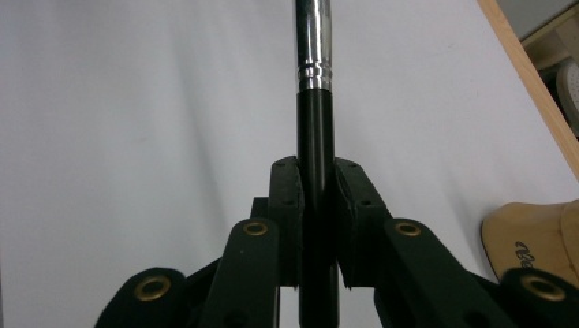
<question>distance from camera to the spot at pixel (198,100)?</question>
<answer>20.8 cm</answer>
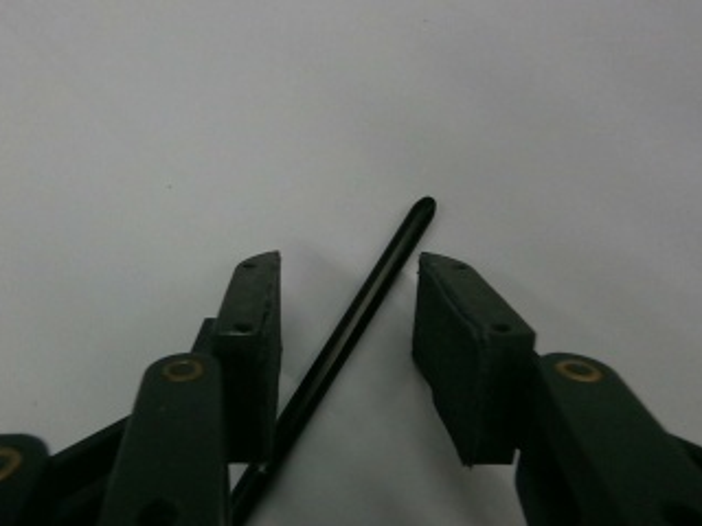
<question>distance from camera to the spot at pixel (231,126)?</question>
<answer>12.5 cm</answer>
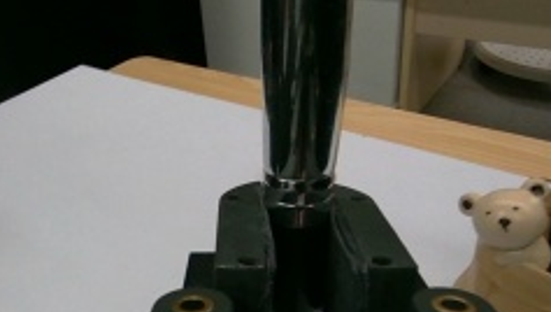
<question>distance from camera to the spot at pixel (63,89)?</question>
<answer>60.1 cm</answer>
